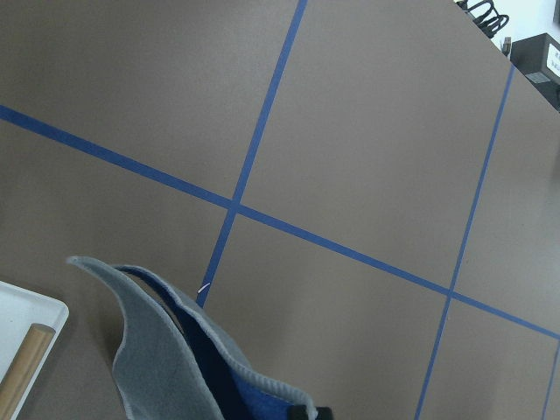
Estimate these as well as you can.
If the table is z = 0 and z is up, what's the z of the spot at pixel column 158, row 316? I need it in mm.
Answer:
Approximately 130 mm
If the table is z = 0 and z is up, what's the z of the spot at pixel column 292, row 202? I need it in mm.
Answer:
Approximately 0 mm
